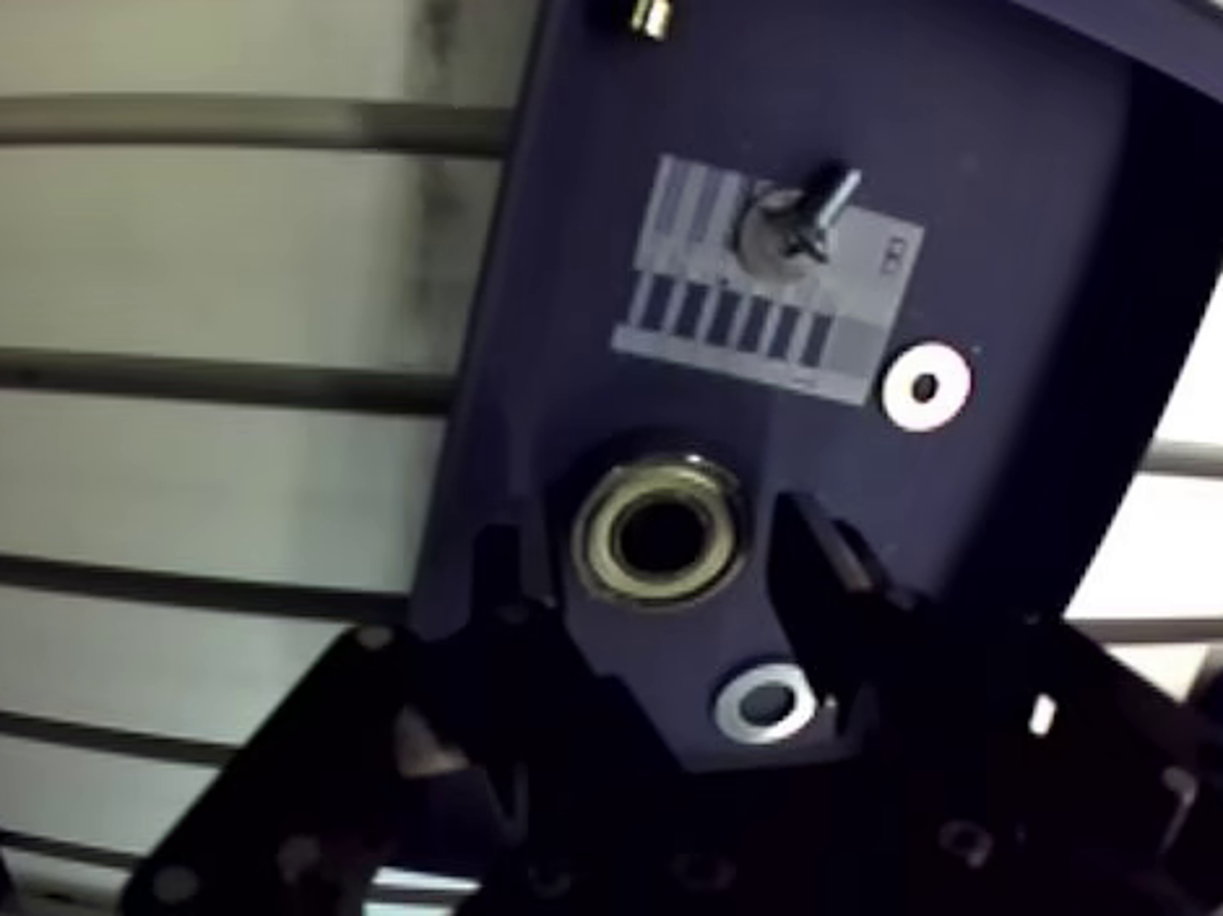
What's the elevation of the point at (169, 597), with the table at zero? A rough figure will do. Its height is 0 centimetres.
